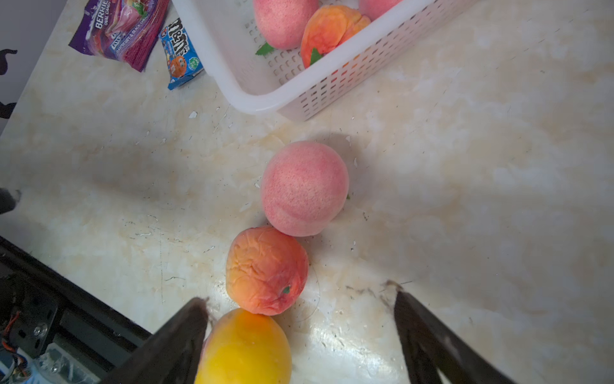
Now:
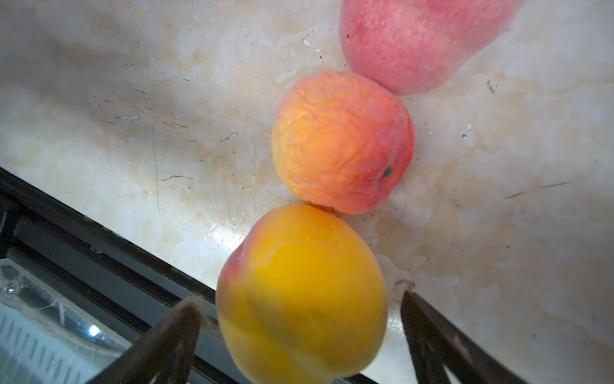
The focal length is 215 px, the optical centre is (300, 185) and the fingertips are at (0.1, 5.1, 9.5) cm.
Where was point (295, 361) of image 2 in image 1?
out of view
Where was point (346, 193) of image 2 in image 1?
[259, 309]
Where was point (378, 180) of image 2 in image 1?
[276, 299]
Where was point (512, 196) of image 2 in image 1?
[382, 290]
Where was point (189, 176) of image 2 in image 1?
[183, 277]
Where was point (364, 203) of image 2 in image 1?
[273, 311]
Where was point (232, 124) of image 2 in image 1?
[211, 240]
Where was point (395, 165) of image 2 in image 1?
[289, 288]
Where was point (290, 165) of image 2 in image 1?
[230, 292]
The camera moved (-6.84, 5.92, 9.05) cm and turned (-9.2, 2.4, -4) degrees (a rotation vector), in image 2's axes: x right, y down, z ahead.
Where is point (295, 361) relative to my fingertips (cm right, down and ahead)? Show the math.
In image 1: out of view, so can't triangulate
Depth ≈ 8.2 cm
Right of the camera ≈ -0.2 cm
Down from the camera ≈ 6.2 cm
Offset = (right, down, depth) - fingertips = (-0.2, 6.2, 8.2) - (0.1, 5.1, 9.5) = (-0.3, 1.1, -1.3) cm
Between the fingers? yes
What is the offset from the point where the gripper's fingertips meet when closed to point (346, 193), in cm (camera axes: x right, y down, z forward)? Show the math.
In image 1: (259, 309)
Lens distortion: small
With the camera's turn undone = (259, 309) rotated by (9.2, -2.4, 4) degrees = (246, 264)
Disparity in x = 246 - 346 = -100 px
Pixels from centre = 246 - 300 = -54 px
Depth = (focal length * move right - pixels from centre * move ahead) / disparity = (215 * (-6.84) - (-54) * 9.05) / (-100) = (-1470.6 - (-488.7)) / (-100) = -981.9 / (-100) = 9.8 cm
Right of the camera = (x - centre x) * depth / focal length = (346 - 300) * 9.8 / 215 = 2.1 cm
Down from the camera = (y - centre y) * depth / focal length = (193 - 185) * 9.8 / 215 = 0.4 cm
Offset = (right, down, depth) - fingertips = (2.1, 0.4, 9.8) - (0.1, 5.1, 9.5) = (2.0, -4.7, 0.3) cm
Between the fingers? no
